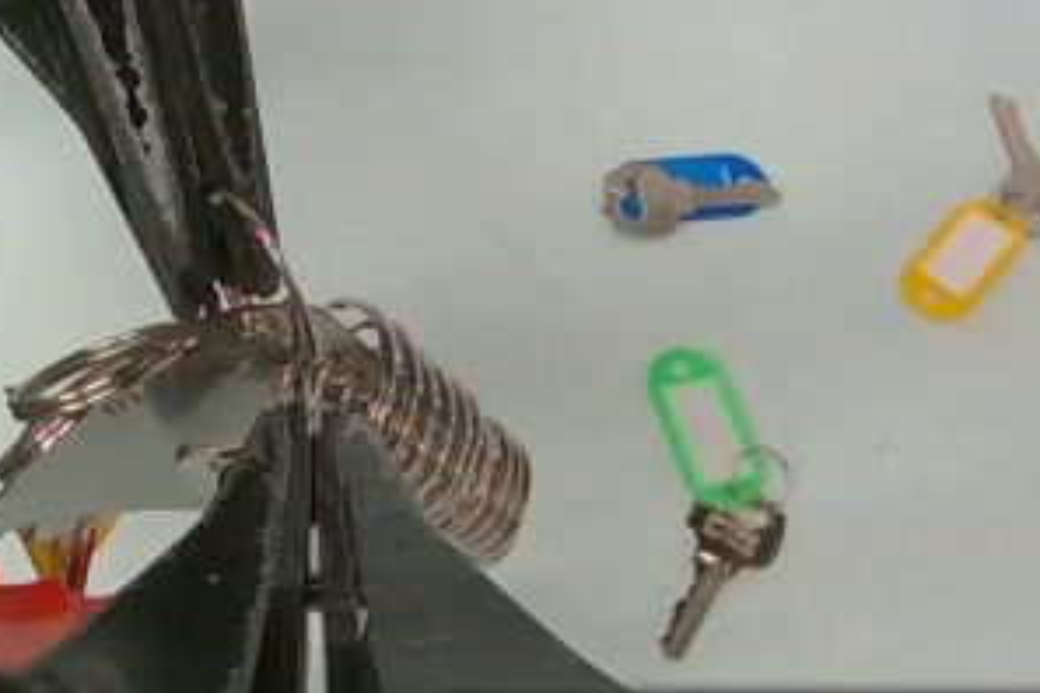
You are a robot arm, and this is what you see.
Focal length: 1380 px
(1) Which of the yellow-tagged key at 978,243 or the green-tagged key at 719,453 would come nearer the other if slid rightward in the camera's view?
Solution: The green-tagged key.
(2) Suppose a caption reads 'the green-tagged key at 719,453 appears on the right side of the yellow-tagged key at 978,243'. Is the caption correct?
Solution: No.
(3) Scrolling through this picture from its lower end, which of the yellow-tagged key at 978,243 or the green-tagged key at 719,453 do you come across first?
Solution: The green-tagged key.
